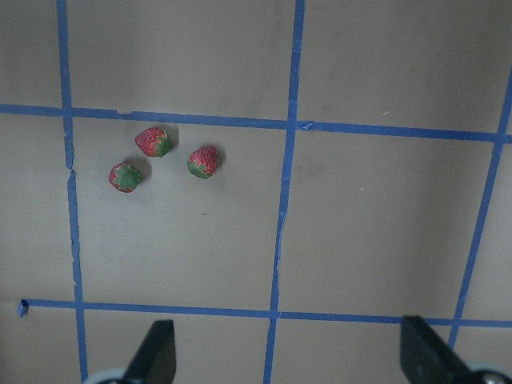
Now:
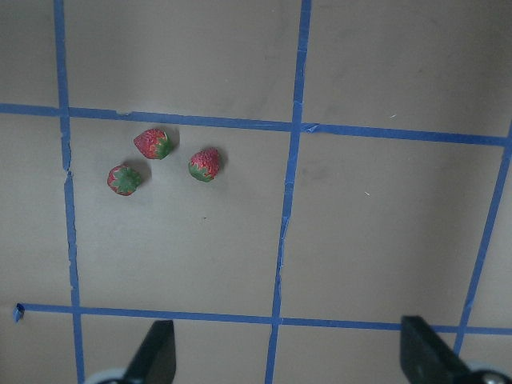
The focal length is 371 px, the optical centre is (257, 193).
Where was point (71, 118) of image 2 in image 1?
[74, 118]
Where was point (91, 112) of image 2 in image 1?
[93, 112]
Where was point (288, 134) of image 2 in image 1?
[284, 131]
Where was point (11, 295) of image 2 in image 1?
[16, 291]
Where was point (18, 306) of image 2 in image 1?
[23, 301]
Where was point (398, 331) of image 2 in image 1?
[395, 326]
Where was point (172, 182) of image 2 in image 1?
[172, 179]
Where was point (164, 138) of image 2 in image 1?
[164, 136]
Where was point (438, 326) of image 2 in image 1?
[432, 319]
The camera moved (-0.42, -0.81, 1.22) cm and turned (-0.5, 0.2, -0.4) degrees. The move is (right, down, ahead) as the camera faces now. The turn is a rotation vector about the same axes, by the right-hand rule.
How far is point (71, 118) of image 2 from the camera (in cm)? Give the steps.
In image 1: (74, 118)
Lens distortion: small
With the camera's turn undone = (74, 118) rotated by (0.5, -0.2, 0.4) degrees = (73, 113)
Shift in y = 113 - 118 = -5 px, too small to triangulate
Estimated depth ≈ 38.8 cm
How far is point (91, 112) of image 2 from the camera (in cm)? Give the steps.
In image 1: (93, 112)
Lens distortion: small
With the camera's turn undone = (93, 112) rotated by (0.5, -0.2, 0.4) degrees = (92, 107)
Shift in y = 107 - 112 = -5 px, too small to triangulate
Estimated depth ≈ 38.7 cm
